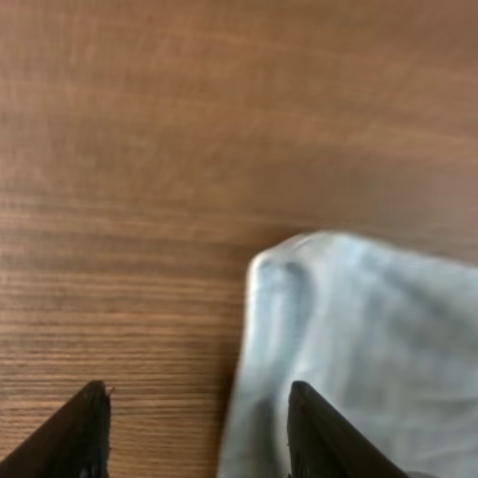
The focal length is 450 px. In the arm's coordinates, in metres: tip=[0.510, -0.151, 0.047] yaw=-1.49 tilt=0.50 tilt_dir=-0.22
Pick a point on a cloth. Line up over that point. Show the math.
Cloth: pixel (470, 361)
Where the gripper would land: (172, 345)
Gap right in the picture ≈ 0.119 m
Gap up in the picture ≈ -0.010 m
Picture right, in the arm's axes = (cos(yaw), sin(yaw)) = (cos(-1.49), sin(-1.49)) = (0.081, -0.997)
Picture up, in the arm's axes = (-sin(yaw), cos(yaw)) = (0.997, 0.081)
Move = gap right × picture right + gap up × picture up = 0.119 × (0.081, -0.997) + (-0.010) × (0.997, 0.081) = (0.000, -0.119) m
Goal = tip + move = (0.510, -0.151) + (0.000, -0.119) = (0.510, -0.270) m
Length of the move = √(0.000² + (-0.119)²) = 0.119 m
Lined up to begin with (within 0.02 m)? 0.119 ≥ 0.02, so no
